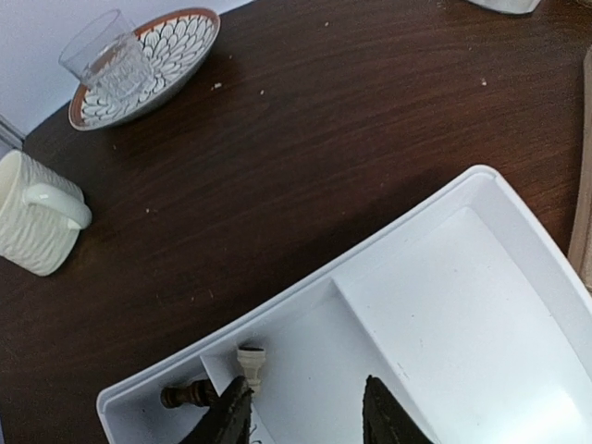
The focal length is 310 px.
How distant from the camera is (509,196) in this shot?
0.456ft

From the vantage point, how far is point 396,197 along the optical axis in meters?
0.197

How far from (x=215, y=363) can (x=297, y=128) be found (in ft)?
0.588

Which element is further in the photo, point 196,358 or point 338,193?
point 338,193

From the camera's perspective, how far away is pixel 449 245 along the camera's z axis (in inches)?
6.83

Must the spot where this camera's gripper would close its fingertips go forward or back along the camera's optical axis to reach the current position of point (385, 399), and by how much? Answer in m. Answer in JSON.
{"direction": "back", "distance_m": 0.017}

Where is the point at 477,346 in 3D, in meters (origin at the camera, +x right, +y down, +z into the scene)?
(0.097, 0.065, 0.149)

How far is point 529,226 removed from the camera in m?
0.132

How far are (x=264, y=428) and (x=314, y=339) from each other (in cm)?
6.1

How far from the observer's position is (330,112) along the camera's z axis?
0.775 ft

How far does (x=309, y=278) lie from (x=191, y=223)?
0.118 metres

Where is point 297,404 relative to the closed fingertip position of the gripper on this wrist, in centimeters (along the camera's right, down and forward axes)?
(-0.5, 4.5, 6.4)

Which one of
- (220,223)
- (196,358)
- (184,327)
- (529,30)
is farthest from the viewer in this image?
(529,30)

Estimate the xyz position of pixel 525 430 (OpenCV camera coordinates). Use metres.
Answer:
(0.127, 0.114, 0.122)

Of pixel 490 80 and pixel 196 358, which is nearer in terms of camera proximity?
pixel 196 358

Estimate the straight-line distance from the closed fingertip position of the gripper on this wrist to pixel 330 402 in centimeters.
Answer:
7.5

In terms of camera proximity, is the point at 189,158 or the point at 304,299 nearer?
the point at 304,299

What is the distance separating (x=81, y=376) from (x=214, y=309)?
0.140 metres

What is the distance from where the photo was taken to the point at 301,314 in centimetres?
17.2

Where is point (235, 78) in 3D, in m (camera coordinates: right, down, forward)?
(-0.069, -0.153, 0.279)

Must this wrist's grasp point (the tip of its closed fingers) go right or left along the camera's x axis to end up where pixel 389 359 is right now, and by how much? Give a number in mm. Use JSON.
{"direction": "right", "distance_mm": 46}

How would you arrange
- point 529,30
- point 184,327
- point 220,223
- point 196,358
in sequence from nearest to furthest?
point 196,358, point 184,327, point 220,223, point 529,30

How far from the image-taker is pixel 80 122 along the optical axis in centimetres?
26.5

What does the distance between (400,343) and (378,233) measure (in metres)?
0.064

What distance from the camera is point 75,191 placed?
24.6cm

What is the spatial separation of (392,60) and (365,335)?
9.29 inches

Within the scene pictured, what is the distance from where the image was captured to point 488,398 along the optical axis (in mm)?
136
